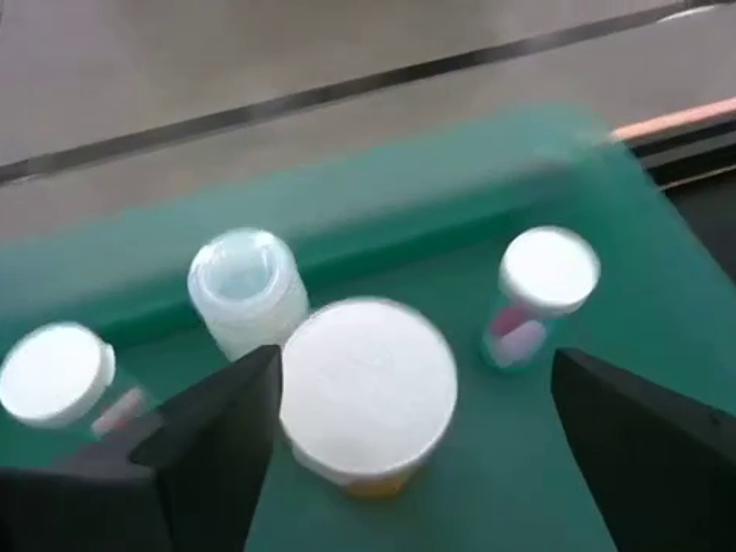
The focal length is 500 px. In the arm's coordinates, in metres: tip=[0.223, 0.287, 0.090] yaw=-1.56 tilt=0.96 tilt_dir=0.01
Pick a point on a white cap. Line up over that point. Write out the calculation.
White cap: at (368, 390)
Going straight down, the gripper lands at: (416, 394)
Gap right in the picture ≈ -0.012 m
Gap up in the picture ≈ 0.002 m
Picture right, in the arm's axes = (cos(yaw), sin(yaw)) = (cos(-1.56), sin(-1.56)) = (0.011, -1.000)
Picture up, in the arm's axes = (-sin(yaw), cos(yaw)) = (1.000, 0.011)
Move = gap right · picture right + gap up · picture up = -0.012 · (0.011, -1.000) + 0.002 · (1.000, 0.011) = (0.002, 0.012) m
Goal = tip + move = (0.223, 0.287) + (0.002, 0.012) = (0.225, 0.299) m
Length of the move = √(0.002² + 0.012²) = 0.012 m
Lined up to begin with (within 0.02 m)? 0.012 < 0.02, so yes
